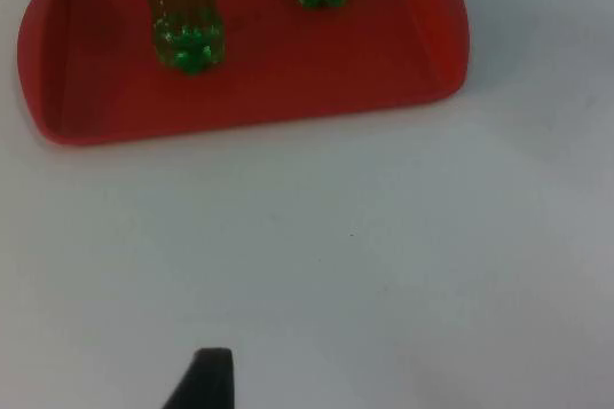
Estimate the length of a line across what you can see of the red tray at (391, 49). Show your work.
True span ≈ 38.2 cm
Opposite edges: (19, 62), (464, 8)
Apparent span = √((464 − 19)² + (62 − 8)²) = 448 px
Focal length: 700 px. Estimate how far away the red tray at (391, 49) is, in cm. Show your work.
Distance = focal length × true span ÷ apparent span = 700 × 38.2 ÷ 448 = 59.7 cm
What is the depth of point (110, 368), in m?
0.442
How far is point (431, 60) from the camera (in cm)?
60.1
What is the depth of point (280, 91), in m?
0.592
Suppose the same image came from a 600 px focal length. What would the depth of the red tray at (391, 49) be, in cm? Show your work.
Distance = focal length × true span ÷ apparent span = 600 × 38.2 ÷ 448 = 51.2 cm
